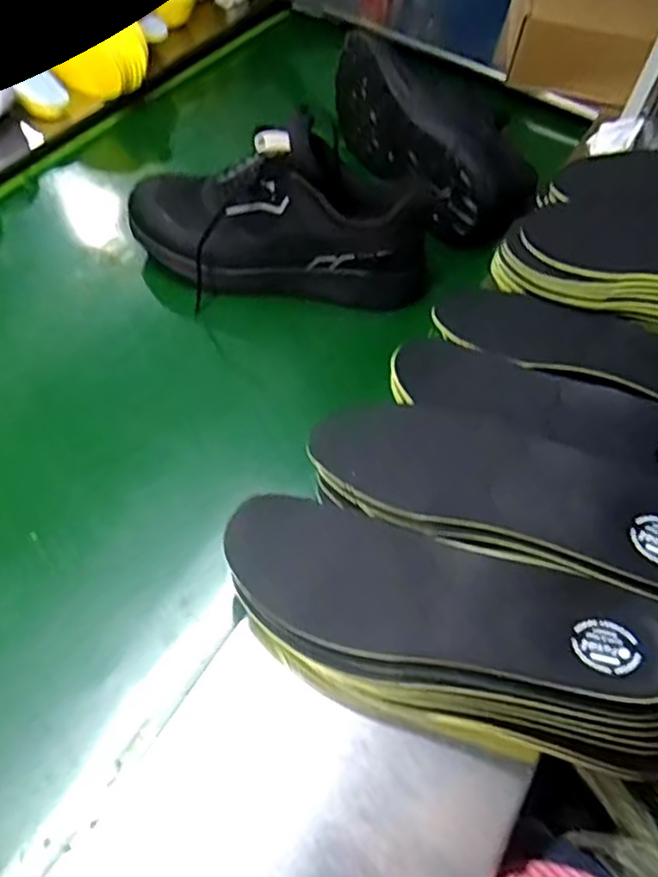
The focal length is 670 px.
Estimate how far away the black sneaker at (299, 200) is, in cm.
69.1
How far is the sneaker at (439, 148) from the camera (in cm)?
81.7
